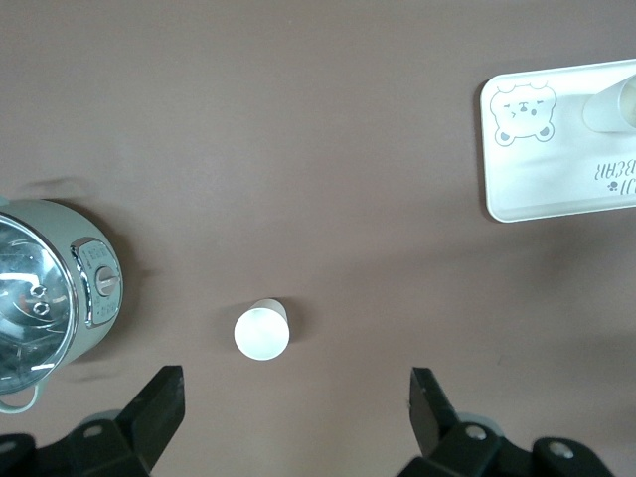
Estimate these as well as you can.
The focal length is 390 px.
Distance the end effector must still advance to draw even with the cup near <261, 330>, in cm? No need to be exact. 36
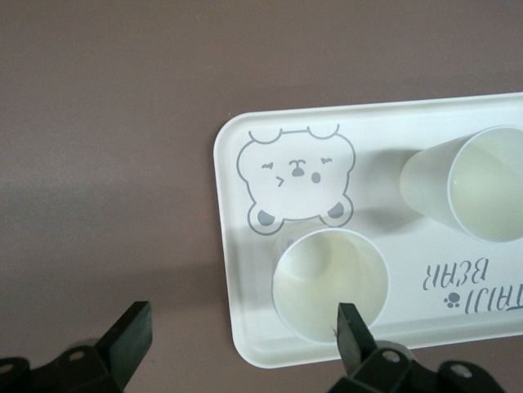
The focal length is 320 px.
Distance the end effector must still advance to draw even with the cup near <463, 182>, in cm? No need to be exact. 12
